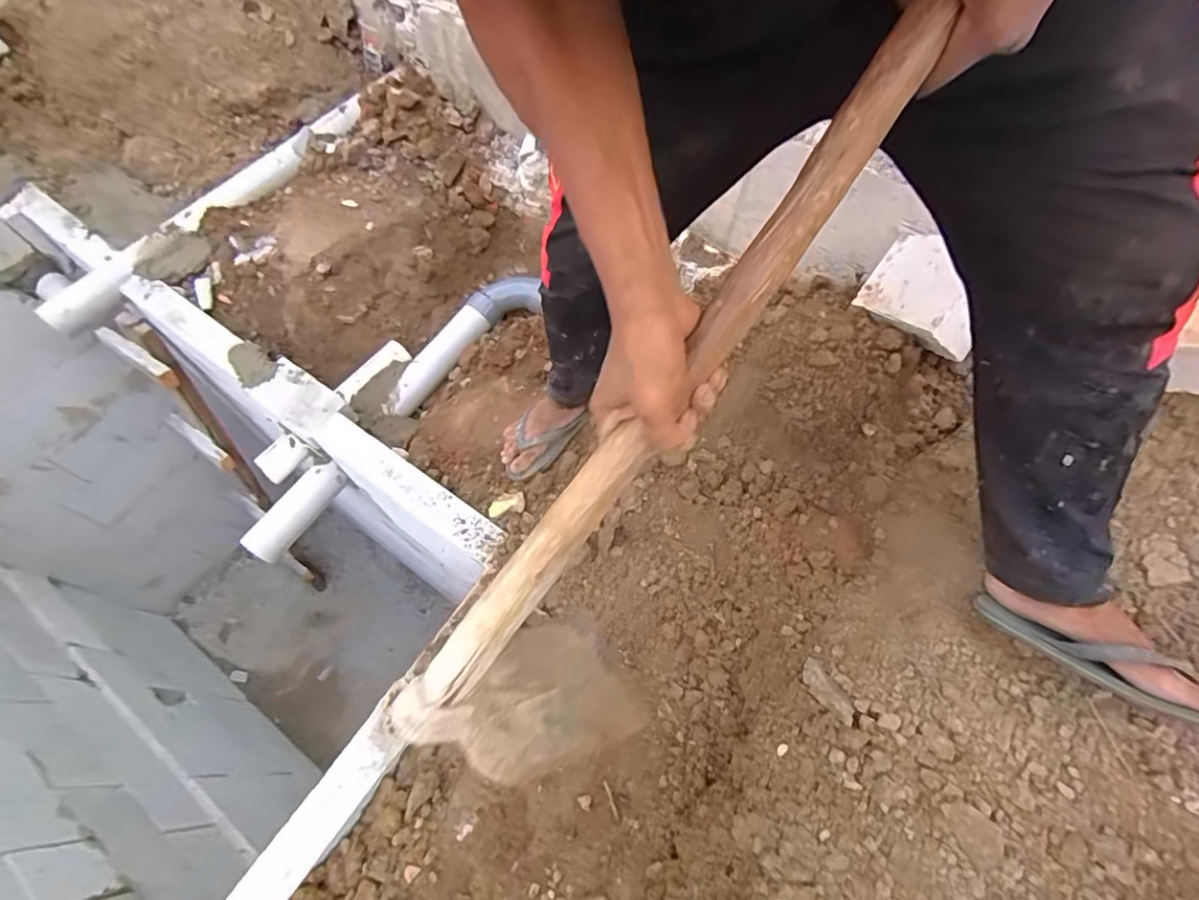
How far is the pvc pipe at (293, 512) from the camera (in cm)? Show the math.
Edges: (338, 467), (253, 556)
Physical size ≈ 27.8 cm
Size in the image = √((338 - 253)² + (556 - 467)²) = 123 px
Focal length ≈ 550 px
Distance = focal length · physical size / size in the image = 550 · 27.8 / 123 = 124.3 cm
